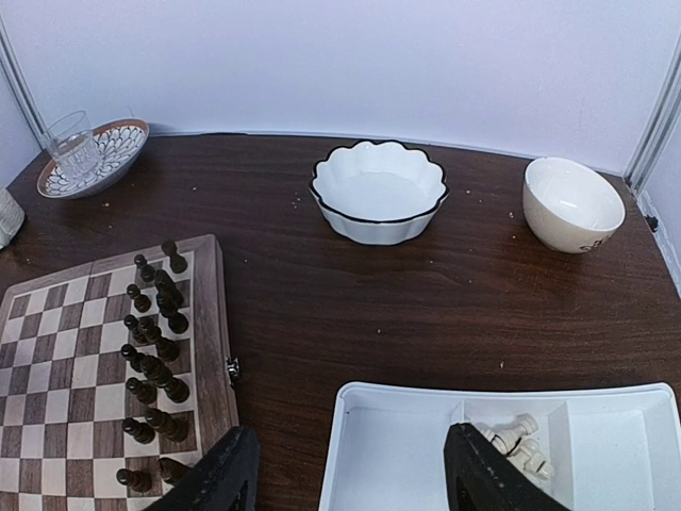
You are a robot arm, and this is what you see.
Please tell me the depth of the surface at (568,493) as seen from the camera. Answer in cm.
The camera is 16.9 cm from the surface at (568,493).

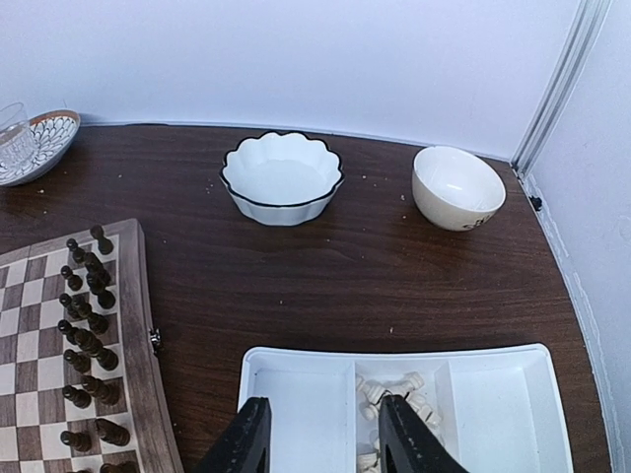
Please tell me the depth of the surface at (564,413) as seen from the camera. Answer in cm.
The camera is 24.3 cm from the surface at (564,413).

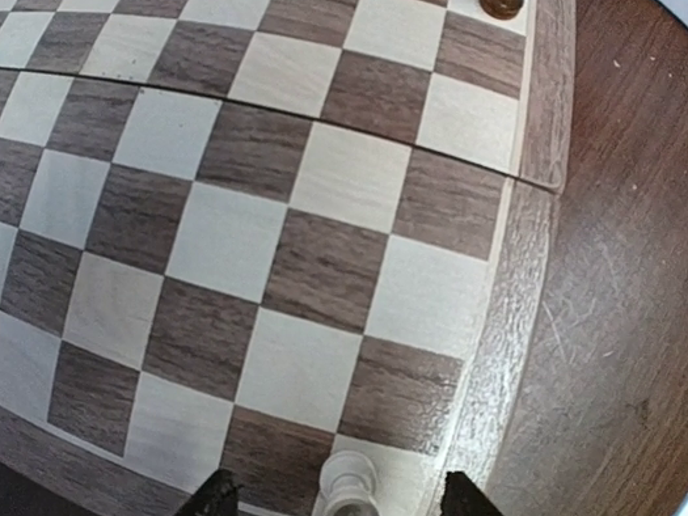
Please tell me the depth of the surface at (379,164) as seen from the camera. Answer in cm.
The camera is 13.0 cm from the surface at (379,164).

